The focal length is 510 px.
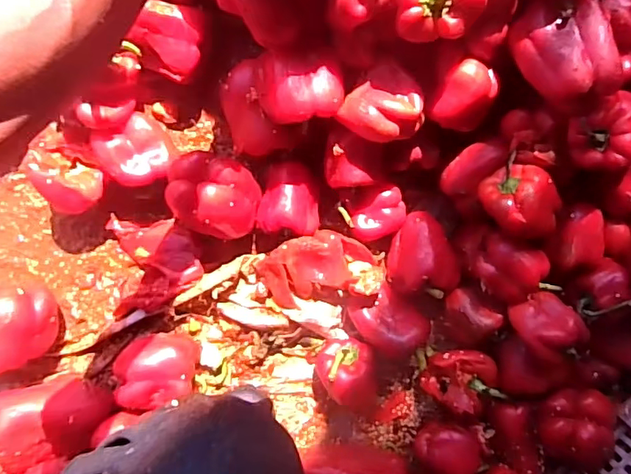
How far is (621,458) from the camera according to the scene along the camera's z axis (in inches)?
23.54

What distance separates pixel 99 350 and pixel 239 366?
167 millimetres

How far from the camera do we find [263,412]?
281 mm

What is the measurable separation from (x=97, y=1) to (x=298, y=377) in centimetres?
49.6

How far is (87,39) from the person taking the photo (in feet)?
1.026

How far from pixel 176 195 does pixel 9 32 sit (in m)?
0.293

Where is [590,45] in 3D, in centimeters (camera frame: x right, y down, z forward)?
(26.4, -18.4, 45.8)

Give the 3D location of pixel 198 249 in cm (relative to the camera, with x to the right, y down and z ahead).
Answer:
(-14.0, 1.4, 64.6)

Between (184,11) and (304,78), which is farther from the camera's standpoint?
(184,11)

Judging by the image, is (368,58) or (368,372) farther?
(368,372)

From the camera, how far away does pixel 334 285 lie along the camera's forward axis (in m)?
0.609

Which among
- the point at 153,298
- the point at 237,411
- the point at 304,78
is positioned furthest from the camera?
the point at 153,298

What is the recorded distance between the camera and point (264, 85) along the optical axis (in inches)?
21.18

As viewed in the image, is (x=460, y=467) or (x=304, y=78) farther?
(x=460, y=467)

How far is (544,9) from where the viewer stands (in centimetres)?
47.6

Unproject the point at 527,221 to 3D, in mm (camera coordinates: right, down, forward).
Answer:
(223, -16, 514)

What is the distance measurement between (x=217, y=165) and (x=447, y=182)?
0.868ft

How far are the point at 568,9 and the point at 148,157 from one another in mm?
466

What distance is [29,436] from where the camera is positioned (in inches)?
23.81

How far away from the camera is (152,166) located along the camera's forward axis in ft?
1.953

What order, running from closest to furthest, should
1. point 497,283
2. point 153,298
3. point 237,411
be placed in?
point 237,411 → point 497,283 → point 153,298

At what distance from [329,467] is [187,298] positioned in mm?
265

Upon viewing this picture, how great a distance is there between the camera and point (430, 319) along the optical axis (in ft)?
2.148
